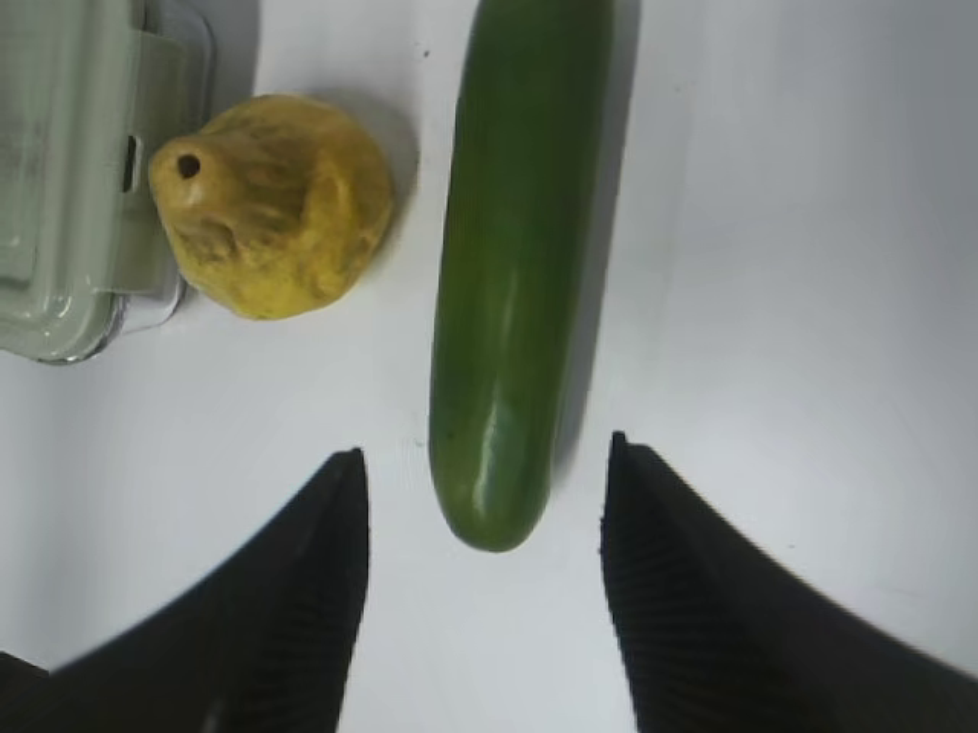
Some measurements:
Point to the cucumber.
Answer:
(512, 260)
